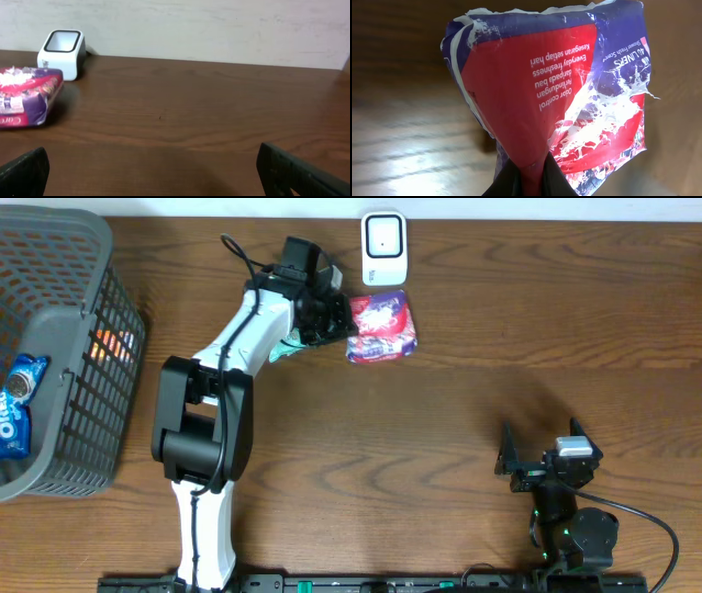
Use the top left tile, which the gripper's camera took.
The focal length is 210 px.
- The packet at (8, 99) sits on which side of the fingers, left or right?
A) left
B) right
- A
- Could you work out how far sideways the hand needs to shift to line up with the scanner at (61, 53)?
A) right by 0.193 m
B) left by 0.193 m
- B
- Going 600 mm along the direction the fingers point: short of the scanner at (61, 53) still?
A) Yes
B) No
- B
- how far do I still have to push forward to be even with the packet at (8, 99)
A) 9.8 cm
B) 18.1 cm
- B
